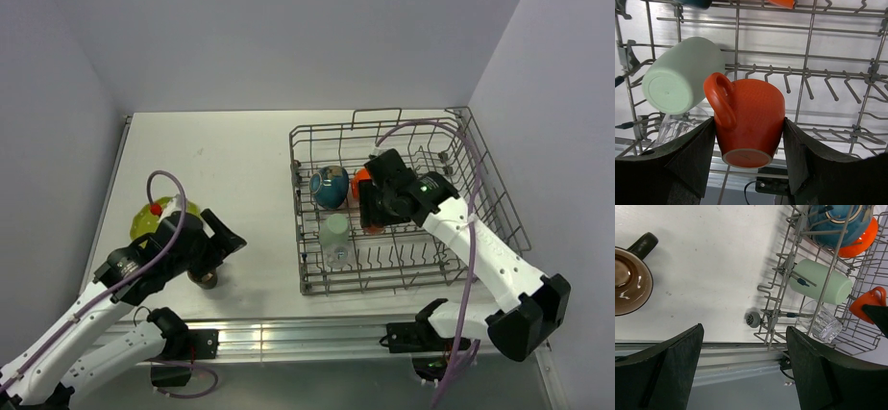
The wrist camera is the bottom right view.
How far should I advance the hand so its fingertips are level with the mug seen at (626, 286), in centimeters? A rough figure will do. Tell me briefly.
Approx. 8 centimetres.
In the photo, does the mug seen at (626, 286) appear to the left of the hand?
Yes
